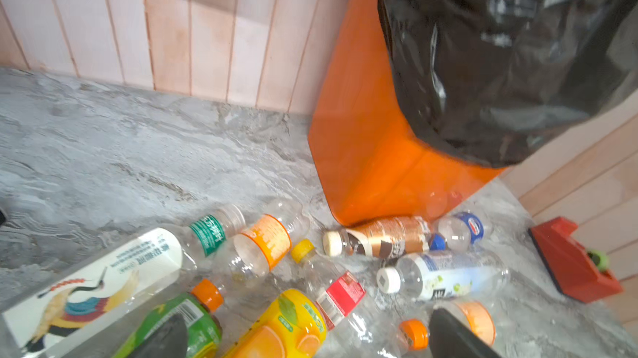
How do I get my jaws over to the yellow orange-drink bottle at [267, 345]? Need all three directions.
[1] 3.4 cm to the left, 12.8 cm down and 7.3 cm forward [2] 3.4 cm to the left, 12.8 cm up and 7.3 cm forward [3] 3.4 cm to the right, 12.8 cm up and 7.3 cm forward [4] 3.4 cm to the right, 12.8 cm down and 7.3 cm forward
1
